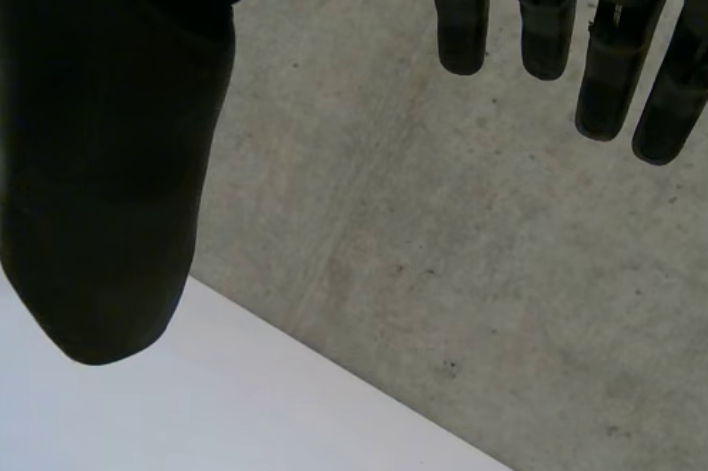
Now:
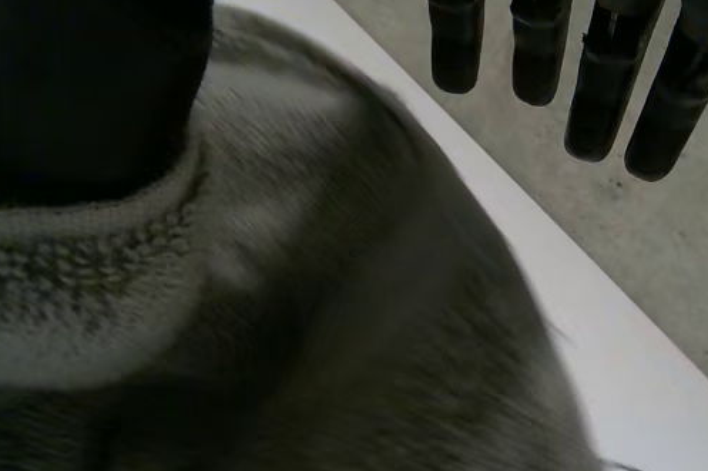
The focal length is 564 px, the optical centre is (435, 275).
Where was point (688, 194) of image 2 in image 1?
[508, 360]
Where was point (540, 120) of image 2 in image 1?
[375, 325]
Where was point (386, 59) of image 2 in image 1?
[222, 300]
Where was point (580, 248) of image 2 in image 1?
[437, 424]
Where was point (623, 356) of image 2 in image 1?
out of view
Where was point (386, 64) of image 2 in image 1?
[224, 307]
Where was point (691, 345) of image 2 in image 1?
out of view
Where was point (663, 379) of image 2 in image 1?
out of view
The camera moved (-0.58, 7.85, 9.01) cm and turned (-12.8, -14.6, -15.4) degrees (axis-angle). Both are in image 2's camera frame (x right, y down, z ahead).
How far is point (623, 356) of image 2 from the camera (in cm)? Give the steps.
In image 1: out of view, so can't triangulate
Depth by eye: about 49.4 cm
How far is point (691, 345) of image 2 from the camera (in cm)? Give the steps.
In image 1: out of view, so can't triangulate
Depth by eye: about 57.9 cm
